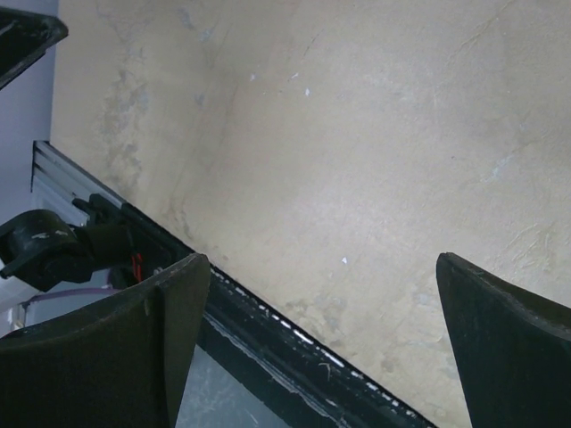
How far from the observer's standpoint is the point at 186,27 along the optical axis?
461 millimetres

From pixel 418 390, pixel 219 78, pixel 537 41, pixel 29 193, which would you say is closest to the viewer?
pixel 537 41

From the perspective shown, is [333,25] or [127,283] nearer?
[333,25]

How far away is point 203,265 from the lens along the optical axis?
0.482 ft

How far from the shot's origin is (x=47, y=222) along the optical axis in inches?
18.84

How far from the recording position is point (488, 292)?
0.319ft

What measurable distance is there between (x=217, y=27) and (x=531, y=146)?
340mm

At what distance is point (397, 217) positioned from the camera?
332 millimetres

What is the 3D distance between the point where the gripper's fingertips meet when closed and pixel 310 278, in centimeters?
25.6

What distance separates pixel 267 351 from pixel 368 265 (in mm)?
171

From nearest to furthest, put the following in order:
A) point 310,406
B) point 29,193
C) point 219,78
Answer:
point 310,406, point 219,78, point 29,193

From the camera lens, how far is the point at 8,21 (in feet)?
1.007

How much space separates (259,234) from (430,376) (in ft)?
0.739

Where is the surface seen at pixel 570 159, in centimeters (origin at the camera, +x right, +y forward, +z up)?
(19.8, 24.8, 3.8)

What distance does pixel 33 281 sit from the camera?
461 mm

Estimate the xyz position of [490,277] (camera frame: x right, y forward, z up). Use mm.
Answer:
(60, 107, -19)

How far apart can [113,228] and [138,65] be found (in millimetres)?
218

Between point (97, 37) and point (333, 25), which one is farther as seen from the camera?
point (97, 37)

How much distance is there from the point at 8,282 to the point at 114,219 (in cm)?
16.6

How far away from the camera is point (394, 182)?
1.083ft

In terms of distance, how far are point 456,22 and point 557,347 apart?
28.7 cm

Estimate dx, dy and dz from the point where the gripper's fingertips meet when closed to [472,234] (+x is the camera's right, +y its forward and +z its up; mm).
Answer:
(135, 146, 2)

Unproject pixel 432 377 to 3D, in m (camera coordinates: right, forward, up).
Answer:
(0.131, 0.331, -0.146)

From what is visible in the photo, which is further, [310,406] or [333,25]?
[310,406]

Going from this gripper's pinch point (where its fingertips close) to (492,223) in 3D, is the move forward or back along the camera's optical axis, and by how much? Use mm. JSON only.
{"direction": "forward", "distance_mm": 136}

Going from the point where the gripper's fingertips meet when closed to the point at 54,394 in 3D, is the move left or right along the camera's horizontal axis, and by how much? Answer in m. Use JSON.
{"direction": "left", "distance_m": 0.053}

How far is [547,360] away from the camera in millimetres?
70
